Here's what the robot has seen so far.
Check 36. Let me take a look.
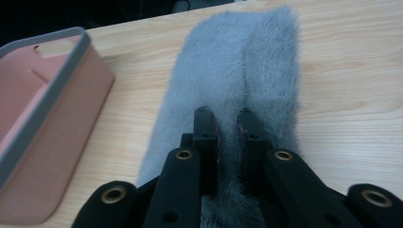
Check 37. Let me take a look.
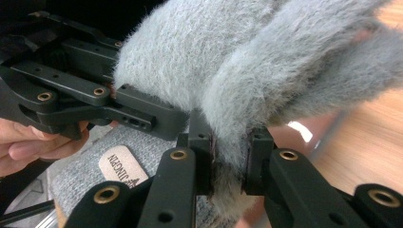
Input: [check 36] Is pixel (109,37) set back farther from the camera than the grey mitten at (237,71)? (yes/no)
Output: yes
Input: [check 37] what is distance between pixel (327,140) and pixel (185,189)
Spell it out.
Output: twenty-three centimetres
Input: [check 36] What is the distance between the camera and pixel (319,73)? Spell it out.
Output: twenty-six centimetres
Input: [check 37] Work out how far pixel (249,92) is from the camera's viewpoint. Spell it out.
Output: eight centimetres
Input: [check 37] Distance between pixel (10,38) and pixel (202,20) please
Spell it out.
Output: eleven centimetres
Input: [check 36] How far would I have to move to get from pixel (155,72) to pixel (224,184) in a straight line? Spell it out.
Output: twenty-nine centimetres
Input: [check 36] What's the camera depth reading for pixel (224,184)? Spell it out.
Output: eight centimetres
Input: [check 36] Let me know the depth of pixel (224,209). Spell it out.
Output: eight centimetres
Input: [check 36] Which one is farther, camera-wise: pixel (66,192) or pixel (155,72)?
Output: pixel (155,72)
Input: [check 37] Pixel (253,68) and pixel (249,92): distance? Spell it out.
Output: one centimetre
